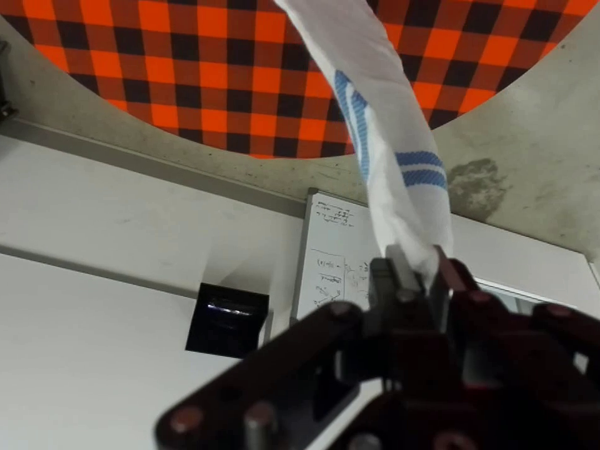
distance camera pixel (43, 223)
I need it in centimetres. 153.2 cm.
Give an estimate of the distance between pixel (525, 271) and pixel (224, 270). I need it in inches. 45.7 in.
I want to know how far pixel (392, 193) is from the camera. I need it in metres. 0.162 m.
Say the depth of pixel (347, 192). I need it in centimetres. 183.2 cm.
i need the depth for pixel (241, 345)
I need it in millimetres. 1374 mm.
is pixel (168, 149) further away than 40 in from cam Yes.
